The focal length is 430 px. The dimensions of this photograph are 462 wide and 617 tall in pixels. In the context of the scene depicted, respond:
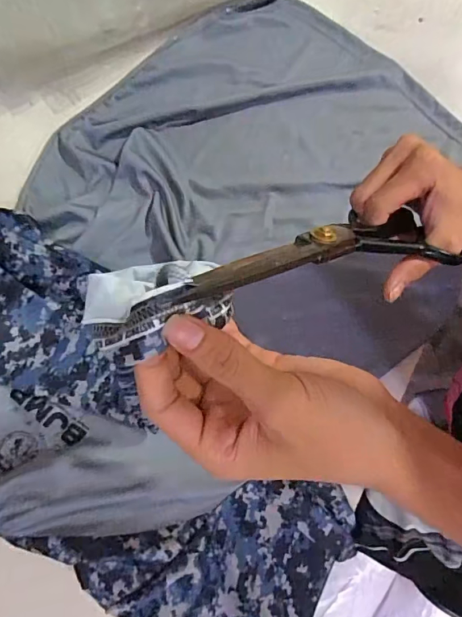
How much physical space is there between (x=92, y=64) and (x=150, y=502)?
0.50 metres

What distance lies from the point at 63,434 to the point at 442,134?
1.702 feet

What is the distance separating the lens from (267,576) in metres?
0.38

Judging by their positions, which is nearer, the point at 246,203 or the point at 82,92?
the point at 246,203

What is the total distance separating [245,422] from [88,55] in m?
0.52

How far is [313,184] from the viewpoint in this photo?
0.48m

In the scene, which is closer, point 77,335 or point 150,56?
point 77,335

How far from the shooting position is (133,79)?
554 mm

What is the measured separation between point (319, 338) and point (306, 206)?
15.1 cm

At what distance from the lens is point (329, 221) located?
0.47 m

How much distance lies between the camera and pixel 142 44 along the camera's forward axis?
55.7 centimetres

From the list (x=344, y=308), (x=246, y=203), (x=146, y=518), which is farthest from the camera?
(x=246, y=203)

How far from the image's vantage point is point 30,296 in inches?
18.70

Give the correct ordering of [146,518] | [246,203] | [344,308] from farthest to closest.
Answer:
[246,203] → [344,308] → [146,518]

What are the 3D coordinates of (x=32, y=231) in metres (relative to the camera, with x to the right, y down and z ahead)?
(-0.196, -0.076, 0.479)

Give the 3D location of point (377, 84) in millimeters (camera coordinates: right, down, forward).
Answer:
(178, -262, 503)

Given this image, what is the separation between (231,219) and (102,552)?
0.35 meters

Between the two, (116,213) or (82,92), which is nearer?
(116,213)

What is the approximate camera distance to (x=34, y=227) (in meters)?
0.48

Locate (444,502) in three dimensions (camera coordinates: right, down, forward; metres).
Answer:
(0.115, 0.103, 0.209)

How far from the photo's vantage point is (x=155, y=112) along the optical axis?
530 mm

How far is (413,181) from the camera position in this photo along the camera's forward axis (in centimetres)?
27.6

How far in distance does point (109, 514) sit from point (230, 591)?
5.10 inches
